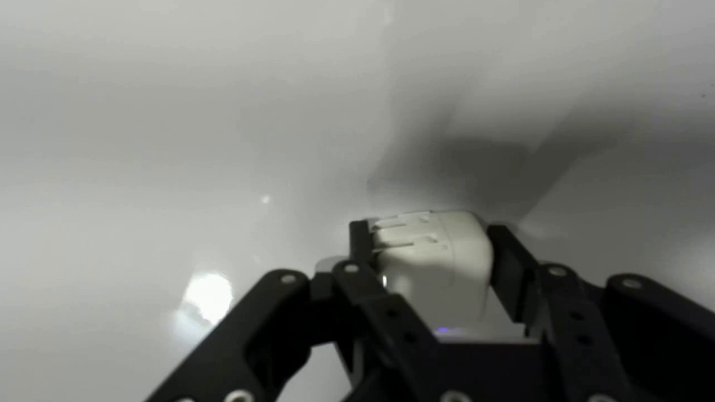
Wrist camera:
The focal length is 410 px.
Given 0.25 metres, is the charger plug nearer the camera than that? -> Yep.
